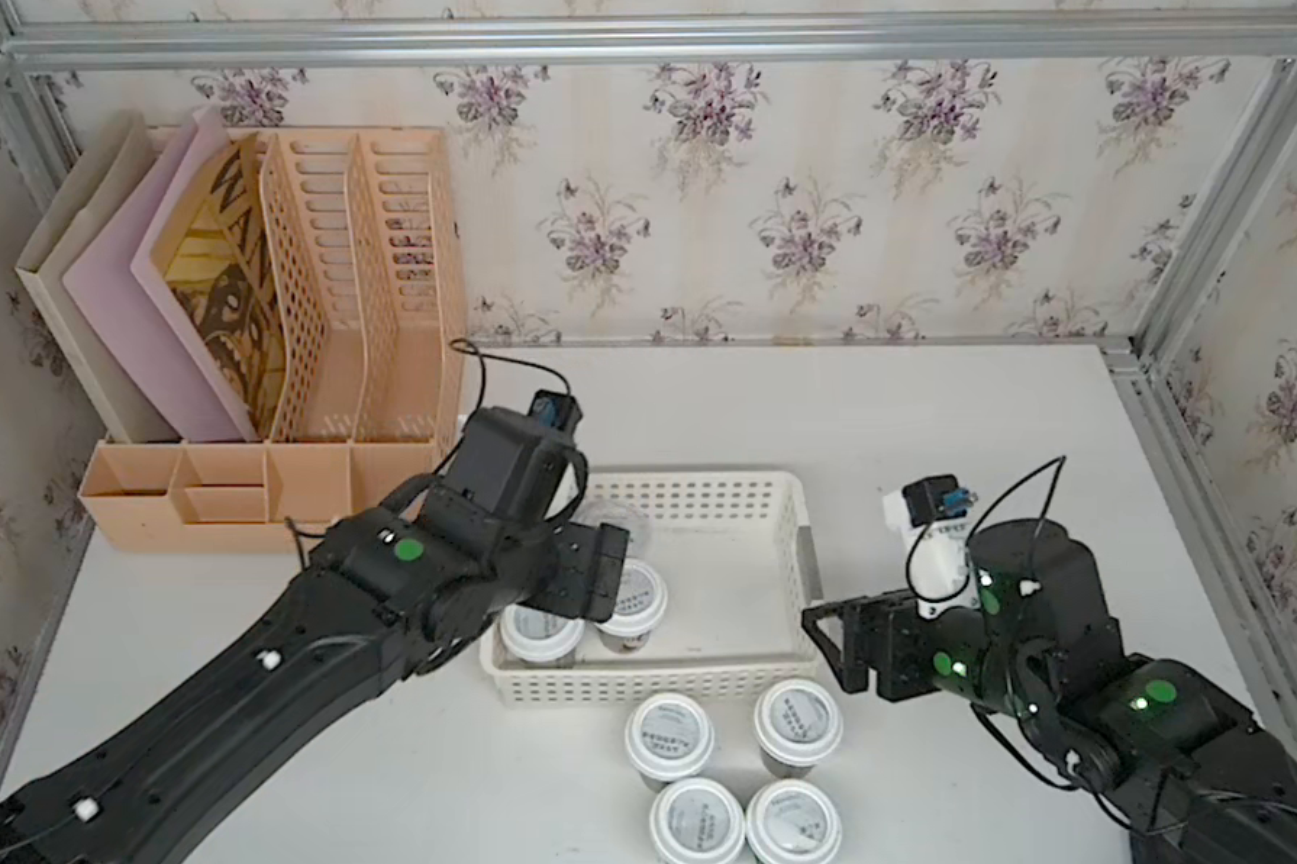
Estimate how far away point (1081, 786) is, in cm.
57.5
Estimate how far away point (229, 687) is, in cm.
48.3
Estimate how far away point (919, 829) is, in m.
0.873
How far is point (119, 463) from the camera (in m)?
1.022
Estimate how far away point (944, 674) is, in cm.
68.8
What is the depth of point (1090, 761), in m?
0.560
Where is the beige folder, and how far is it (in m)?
(115, 392), 0.963 m
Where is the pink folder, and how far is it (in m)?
(157, 345), 0.935 m
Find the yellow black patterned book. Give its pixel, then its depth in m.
(242, 337), 1.033 m
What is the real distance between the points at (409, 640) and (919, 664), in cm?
35.1
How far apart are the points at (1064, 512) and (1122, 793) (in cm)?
56.7
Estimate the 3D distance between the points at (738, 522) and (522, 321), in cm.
37.4
